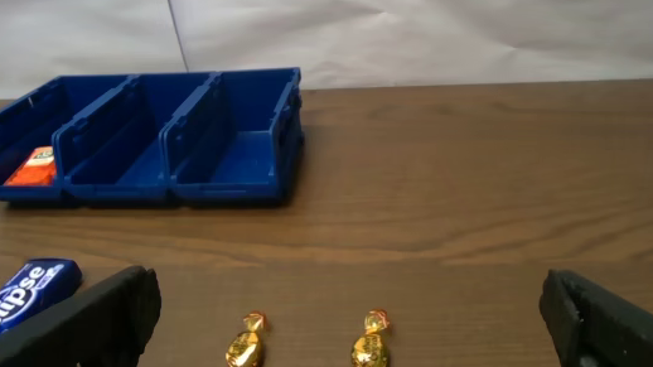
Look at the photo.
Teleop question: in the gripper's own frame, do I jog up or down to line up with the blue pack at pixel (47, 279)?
Down.
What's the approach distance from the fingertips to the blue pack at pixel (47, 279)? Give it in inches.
5.3 in.
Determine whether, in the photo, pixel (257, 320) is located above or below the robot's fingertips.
Below.
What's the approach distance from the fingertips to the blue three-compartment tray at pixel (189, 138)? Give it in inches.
10.7 in.
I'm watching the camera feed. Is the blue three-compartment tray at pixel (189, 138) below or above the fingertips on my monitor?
Above.
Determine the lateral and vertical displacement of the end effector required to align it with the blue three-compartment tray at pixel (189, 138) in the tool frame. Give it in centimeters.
Left: 16.2 cm, down: 10.7 cm.
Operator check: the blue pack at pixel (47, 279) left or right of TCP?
Left.
